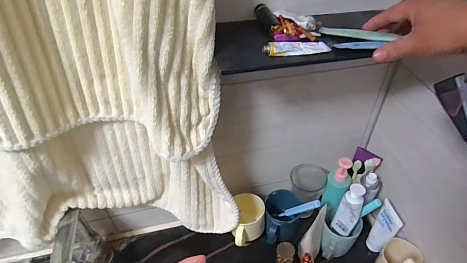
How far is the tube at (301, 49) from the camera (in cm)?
39.9
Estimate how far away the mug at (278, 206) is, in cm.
71.6
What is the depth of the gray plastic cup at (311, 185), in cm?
74.5
